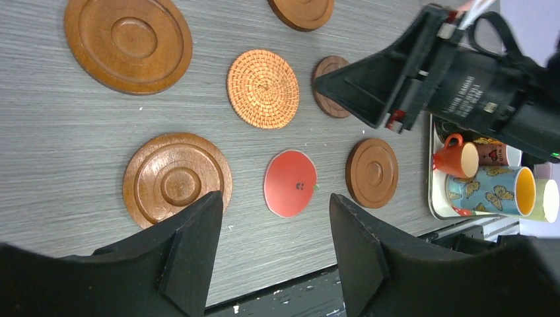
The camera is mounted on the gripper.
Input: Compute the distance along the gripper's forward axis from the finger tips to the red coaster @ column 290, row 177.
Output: Roughly 13.8 centimetres ahead of the tips.
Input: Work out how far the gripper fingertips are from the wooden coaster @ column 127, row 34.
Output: It measures 23.3 centimetres.
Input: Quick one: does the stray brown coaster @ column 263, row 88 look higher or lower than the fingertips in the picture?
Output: In the picture, the stray brown coaster @ column 263, row 88 appears higher than the fingertips.
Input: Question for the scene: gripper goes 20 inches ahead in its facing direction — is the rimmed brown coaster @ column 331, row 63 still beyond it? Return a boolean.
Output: False
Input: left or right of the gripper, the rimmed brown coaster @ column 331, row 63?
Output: That's right.
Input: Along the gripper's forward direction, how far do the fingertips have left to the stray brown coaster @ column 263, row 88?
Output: Close to 20.6 centimetres.
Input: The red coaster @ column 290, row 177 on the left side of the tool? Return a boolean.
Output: False
